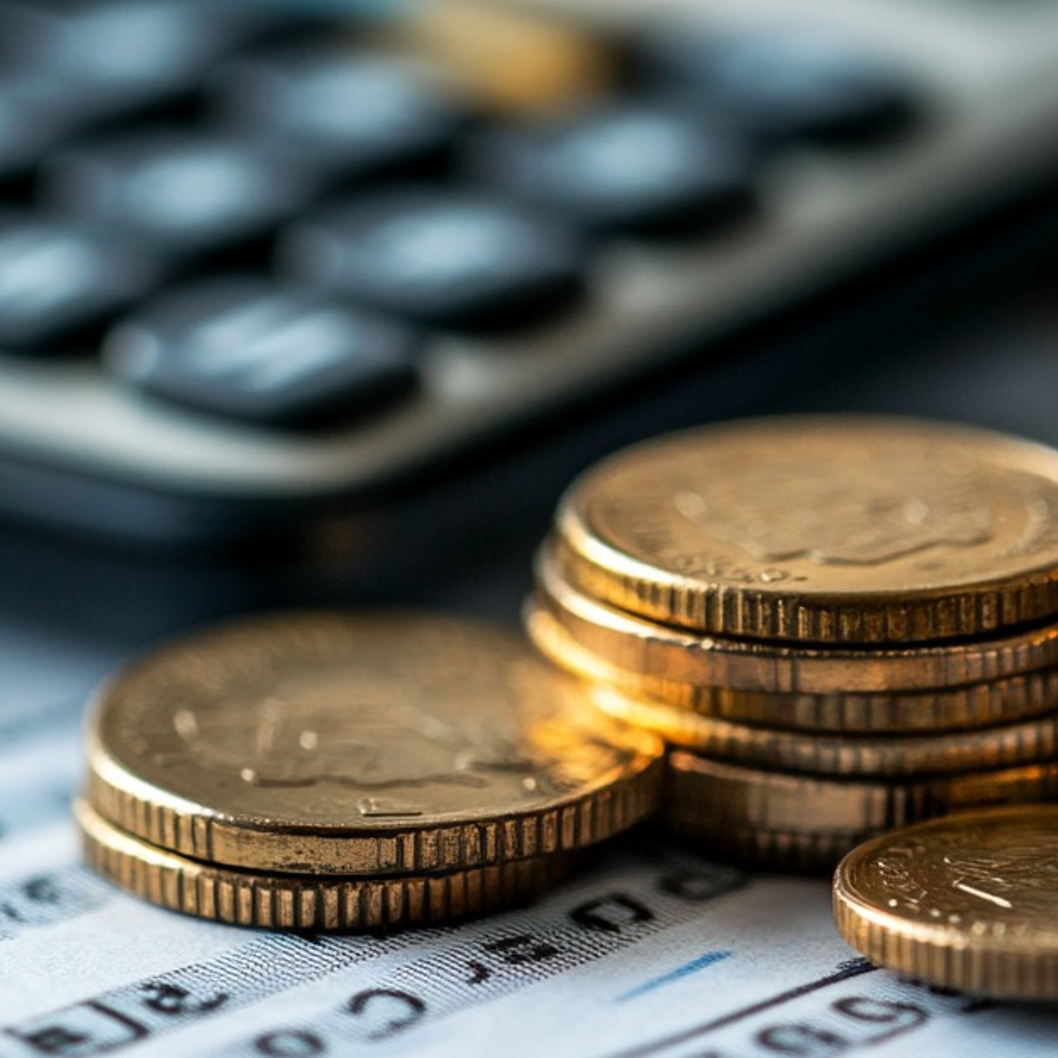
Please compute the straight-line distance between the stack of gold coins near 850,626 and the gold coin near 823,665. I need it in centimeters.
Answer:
0.2 cm.
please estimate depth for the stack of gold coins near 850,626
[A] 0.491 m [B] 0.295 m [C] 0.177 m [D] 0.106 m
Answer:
C
